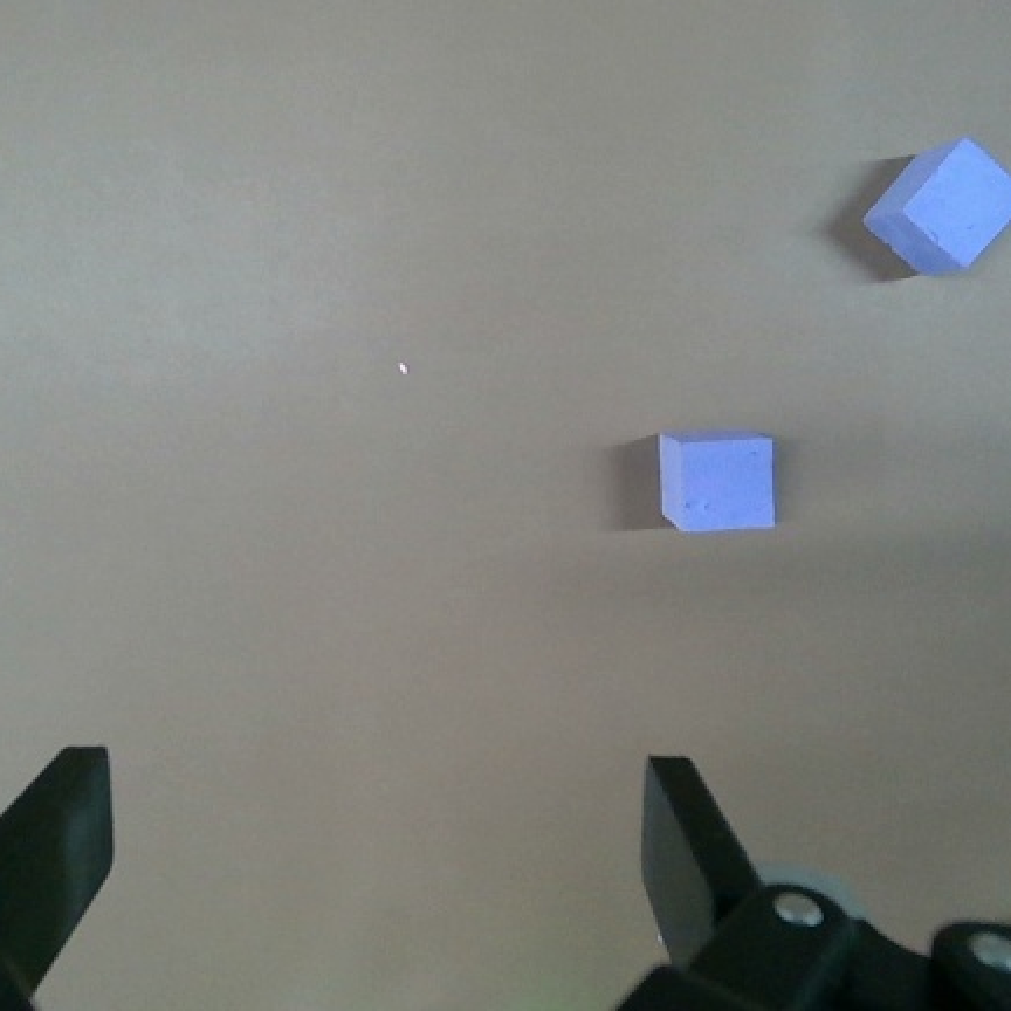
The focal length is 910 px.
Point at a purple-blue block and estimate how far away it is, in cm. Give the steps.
Location: (951, 202)
Edge pixels: (904, 169), (987, 245)
Size in pixels = √((987 - 904)² + (245 - 169)²) = 113 px
Real size ≈ 7.4 cm
Distance = focal length · real size / size in pixels = 910 · 7.4 / 113 = 59.6 cm
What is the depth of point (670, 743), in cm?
67.7
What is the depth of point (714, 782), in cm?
68.0
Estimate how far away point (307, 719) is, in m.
0.678
